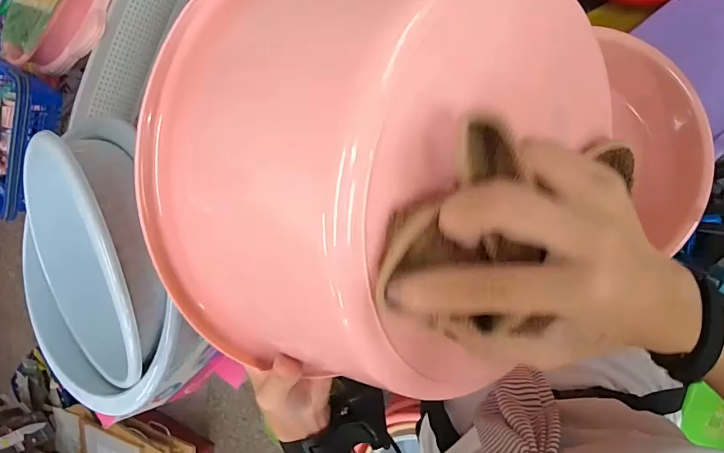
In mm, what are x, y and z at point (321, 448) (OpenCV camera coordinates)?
(-35, 177, 373)

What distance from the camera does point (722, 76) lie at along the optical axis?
66.8 cm

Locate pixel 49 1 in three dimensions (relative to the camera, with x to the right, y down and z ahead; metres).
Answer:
(-0.631, -0.433, 0.782)

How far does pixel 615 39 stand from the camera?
0.577 meters

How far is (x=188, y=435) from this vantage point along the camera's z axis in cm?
149.6

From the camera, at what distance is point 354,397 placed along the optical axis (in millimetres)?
400

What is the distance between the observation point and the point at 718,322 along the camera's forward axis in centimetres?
22.1

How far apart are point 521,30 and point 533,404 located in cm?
28.1

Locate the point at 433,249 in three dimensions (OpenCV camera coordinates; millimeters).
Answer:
(30, 10, 207)

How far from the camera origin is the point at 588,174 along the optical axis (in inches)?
7.73

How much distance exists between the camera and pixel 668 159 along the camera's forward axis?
559mm

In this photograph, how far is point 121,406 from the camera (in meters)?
0.587

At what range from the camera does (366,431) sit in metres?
0.371
